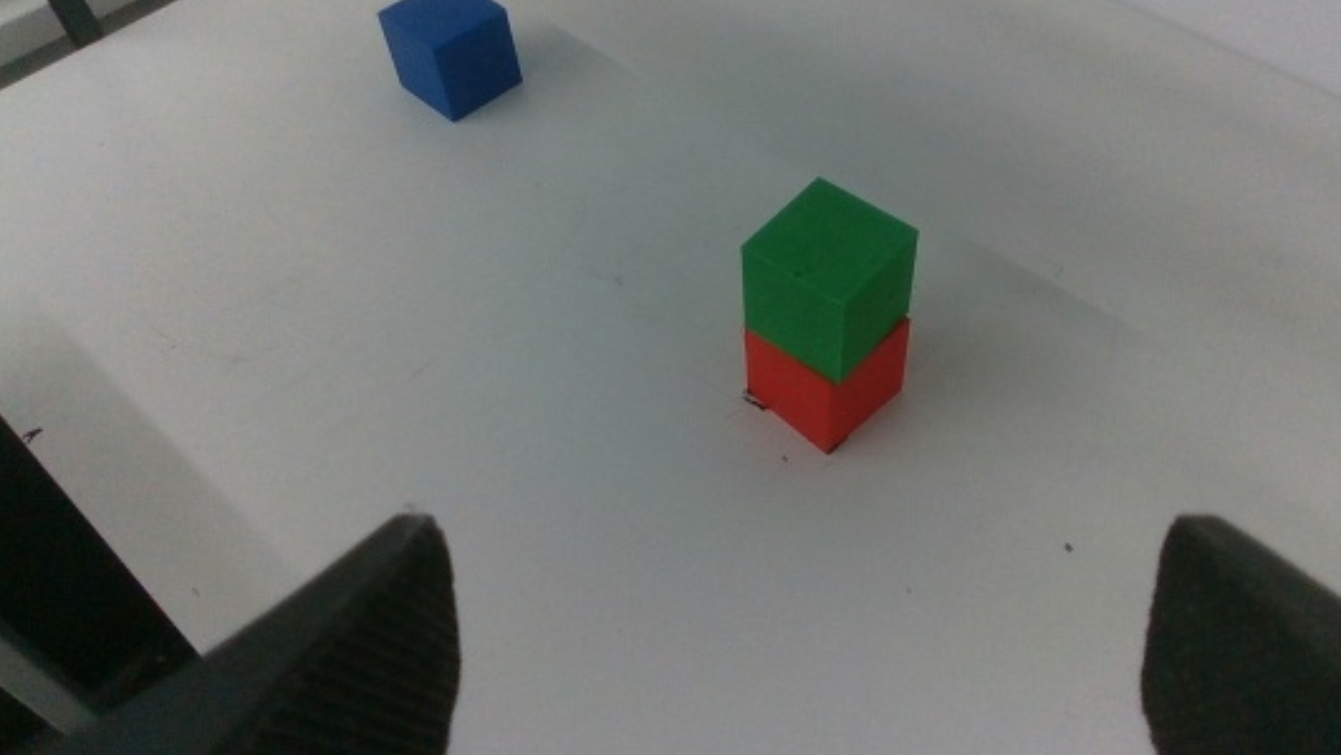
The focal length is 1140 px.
Would the green cube located at column 827, row 261 make it through a 20 cm-wide passage?
[A] Yes [B] No
[A]
Distance from camera: which is greater, the blue cube located at column 445, row 26 or the green cube located at column 827, row 261?
[A] the green cube [B] the blue cube
[B]
